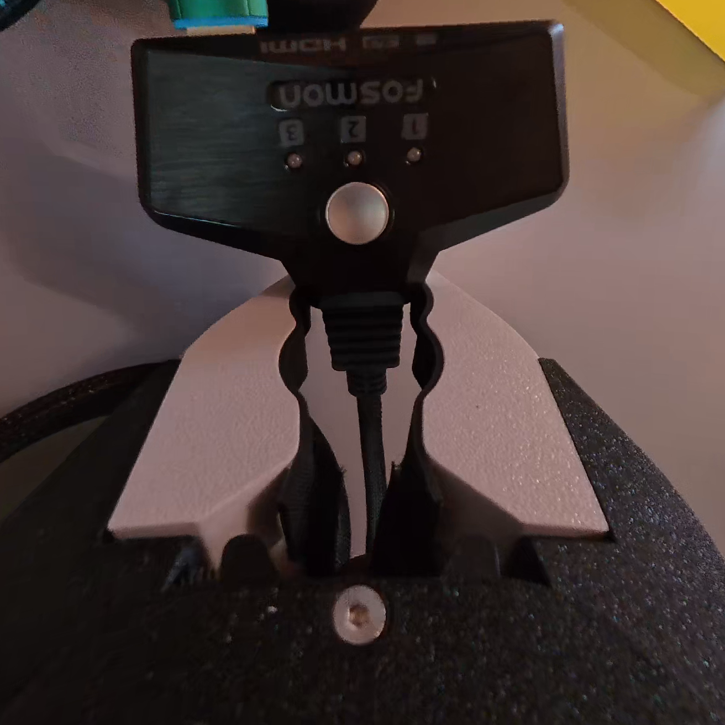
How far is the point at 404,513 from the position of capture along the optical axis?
0.485 feet

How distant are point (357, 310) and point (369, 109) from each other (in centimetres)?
4.8

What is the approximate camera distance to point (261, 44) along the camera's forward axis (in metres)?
0.08

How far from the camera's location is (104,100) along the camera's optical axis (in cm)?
12.9

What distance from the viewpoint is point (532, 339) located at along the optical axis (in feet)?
0.72

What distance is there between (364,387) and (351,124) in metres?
0.07

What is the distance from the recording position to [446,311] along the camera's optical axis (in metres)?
0.11

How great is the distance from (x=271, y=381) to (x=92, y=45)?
12.6 centimetres

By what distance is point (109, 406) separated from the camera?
0.441 feet

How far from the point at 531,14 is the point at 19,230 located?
247 mm

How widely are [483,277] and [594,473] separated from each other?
14.3cm

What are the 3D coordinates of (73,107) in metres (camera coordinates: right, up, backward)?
(-0.087, 0.077, -0.126)

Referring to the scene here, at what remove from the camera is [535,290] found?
21.9cm

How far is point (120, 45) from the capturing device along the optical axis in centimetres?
12.9

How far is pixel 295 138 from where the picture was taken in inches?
3.60

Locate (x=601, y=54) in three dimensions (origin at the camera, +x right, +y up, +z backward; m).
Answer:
(0.137, 0.177, -0.232)

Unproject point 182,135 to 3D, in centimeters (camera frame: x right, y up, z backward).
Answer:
(-3.9, 5.0, -9.1)
